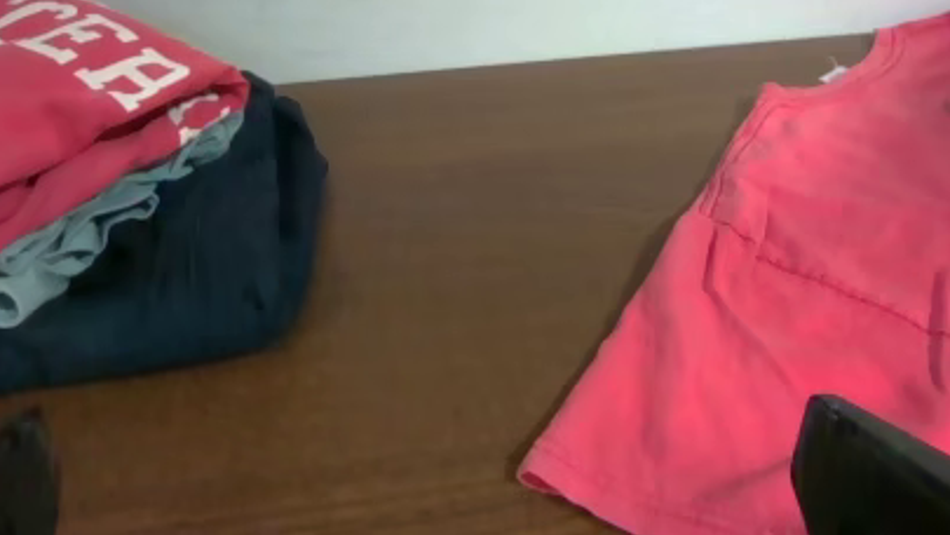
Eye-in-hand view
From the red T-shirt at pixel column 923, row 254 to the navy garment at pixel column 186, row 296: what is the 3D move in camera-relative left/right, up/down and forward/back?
35.6 cm to the left, 1.3 cm down, 4.5 cm back

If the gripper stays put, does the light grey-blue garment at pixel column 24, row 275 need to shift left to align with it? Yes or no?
no

